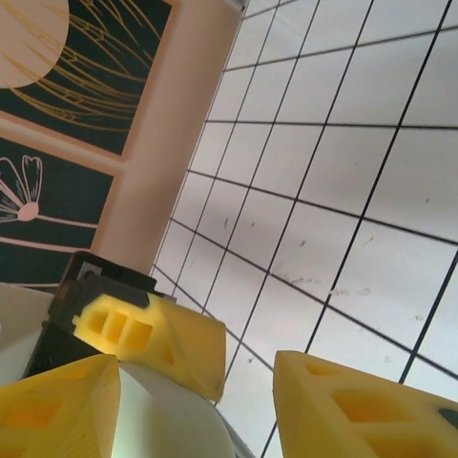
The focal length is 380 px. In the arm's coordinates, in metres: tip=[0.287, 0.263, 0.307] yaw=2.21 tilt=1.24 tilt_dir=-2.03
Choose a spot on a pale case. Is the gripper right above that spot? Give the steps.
Pale case: pixel (159, 425)
Spot straight below the gripper: right of the image
Offset right in the image ≈ -0.011 m
Offset up in the image ≈ -0.011 m
Image right, in the arm's axes = (cos(yaw), sin(yaw)) = (cos(2.21), sin(2.21)) = (-0.597, 0.803)
Image up, in the arm's axes = (-sin(yaw), cos(yaw)) = (-0.803, -0.597)
Move = offset right × image right + offset up × image up = -0.011 × (-0.597, 0.803) + (-0.011) × (-0.803, -0.597) = (0.015, -0.002) m
New position = tip + move = (0.287, 0.263) + (0.015, -0.002) = (0.302, 0.261) m
Length of the move = √(0.015² + (-0.002)²) = 0.015 m
Lined up (within 0.02 m)? 0.015 < 0.02, so yes
